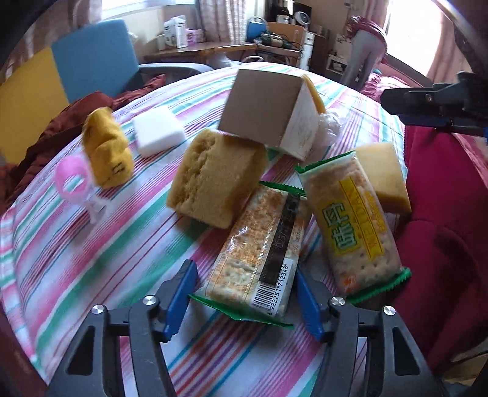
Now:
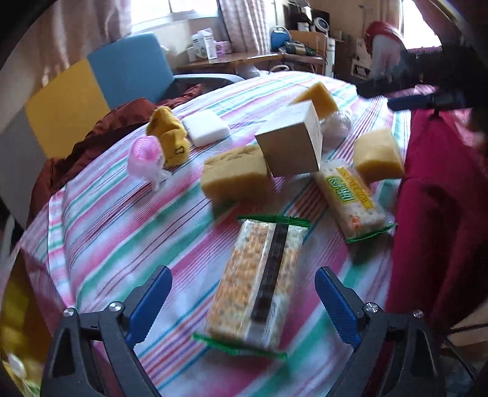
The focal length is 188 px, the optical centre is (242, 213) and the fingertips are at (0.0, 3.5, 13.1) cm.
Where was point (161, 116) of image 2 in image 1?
[95, 124]
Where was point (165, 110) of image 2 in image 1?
[101, 114]
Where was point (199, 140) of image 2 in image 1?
[146, 148]
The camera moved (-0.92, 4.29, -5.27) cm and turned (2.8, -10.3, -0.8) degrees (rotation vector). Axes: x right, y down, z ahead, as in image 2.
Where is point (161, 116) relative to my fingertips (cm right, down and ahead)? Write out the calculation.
Same point in image 1: (95, 124)
Lens distortion: too large to triangulate
Depth ≈ 19.9 cm
Right of the camera ≈ -10.3 cm
Down from the camera ≈ -12.3 cm
From the fingertips = (right, down, depth) - fingertips = (-10.3, -12.3, 19.9) - (0.0, 3.5, 13.1) = (-10.3, -15.8, 6.8) cm
Between the fingers? no
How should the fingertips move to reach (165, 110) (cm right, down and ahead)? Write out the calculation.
Same point in image 1: (101, 114)
Lens distortion: too large to triangulate
Depth ≈ 20.0 cm
Right of the camera ≈ -9.9 cm
Down from the camera ≈ -13.2 cm
From the fingertips = (right, down, depth) - fingertips = (-9.9, -13.2, 20.0) - (0.0, 3.5, 13.1) = (-9.9, -16.7, 6.9) cm
Between the fingers? no
